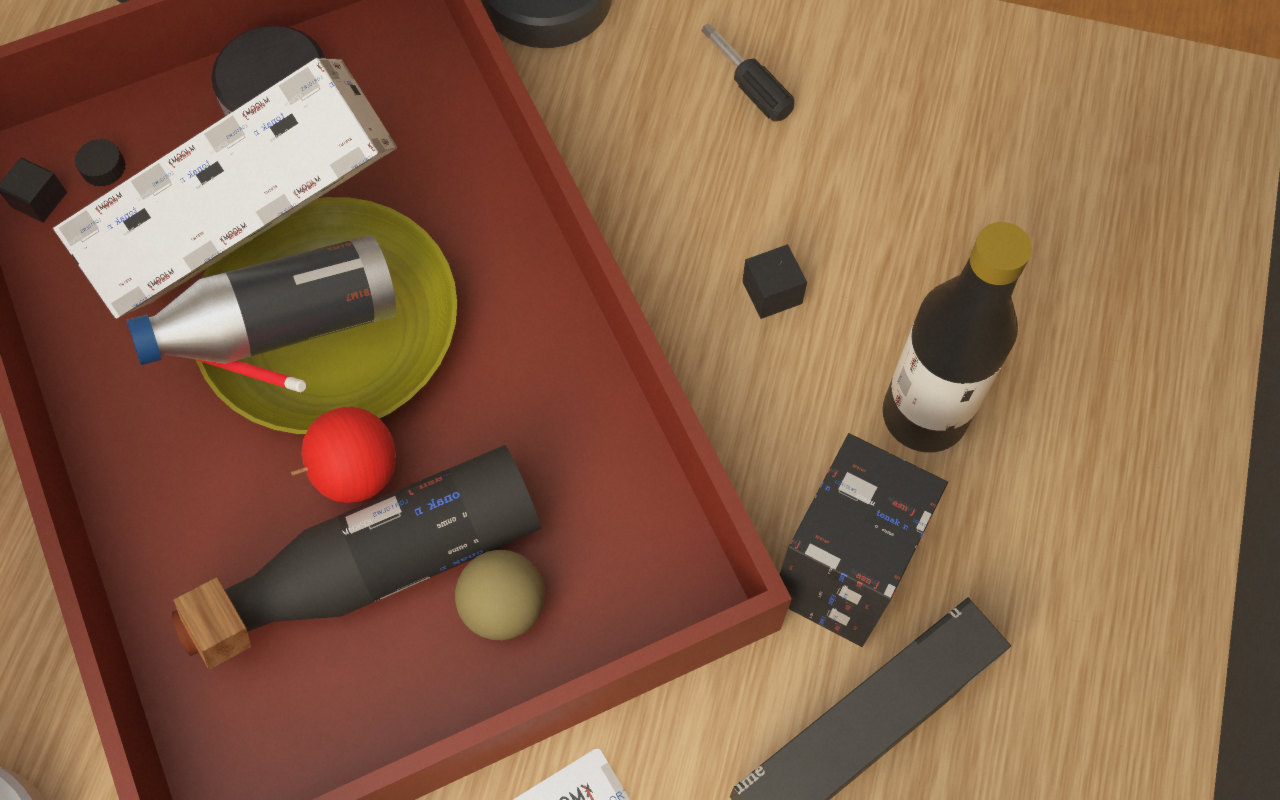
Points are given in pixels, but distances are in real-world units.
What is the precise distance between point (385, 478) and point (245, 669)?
0.153 metres

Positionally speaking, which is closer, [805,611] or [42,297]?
[805,611]

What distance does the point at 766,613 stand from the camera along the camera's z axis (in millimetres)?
852

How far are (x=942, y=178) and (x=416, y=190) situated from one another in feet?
1.283

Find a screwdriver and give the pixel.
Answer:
(754,80)

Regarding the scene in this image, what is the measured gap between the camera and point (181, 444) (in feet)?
3.167

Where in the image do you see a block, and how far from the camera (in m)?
(32, 189), 1.012 m

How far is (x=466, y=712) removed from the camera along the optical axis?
89.2 cm

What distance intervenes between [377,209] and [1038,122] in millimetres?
499

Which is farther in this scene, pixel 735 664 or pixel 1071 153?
pixel 1071 153

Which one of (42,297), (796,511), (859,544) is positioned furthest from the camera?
(42,297)

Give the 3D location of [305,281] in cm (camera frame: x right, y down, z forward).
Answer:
(-21.4, -7.6, 90.2)

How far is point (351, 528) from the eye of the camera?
87.9cm

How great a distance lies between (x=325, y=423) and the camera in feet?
2.910

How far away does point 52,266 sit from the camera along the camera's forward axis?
102.1 centimetres

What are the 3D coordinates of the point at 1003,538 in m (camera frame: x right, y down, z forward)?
(0.242, 0.092, 0.940)

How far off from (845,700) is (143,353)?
0.484 meters

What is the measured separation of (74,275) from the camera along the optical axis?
101.8 centimetres

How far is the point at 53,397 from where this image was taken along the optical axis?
3.213ft
